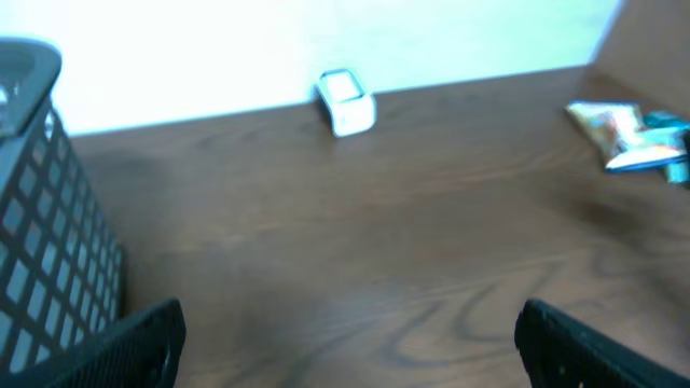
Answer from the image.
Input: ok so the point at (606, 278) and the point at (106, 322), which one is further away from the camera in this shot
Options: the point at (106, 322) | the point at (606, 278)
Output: the point at (606, 278)
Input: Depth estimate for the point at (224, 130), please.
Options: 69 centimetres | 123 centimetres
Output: 69 centimetres
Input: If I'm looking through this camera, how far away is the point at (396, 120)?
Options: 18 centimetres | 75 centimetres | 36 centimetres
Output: 75 centimetres
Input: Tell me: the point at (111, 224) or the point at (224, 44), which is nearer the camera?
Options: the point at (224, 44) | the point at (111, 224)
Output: the point at (111, 224)
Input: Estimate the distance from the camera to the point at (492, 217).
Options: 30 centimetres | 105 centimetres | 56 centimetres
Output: 56 centimetres
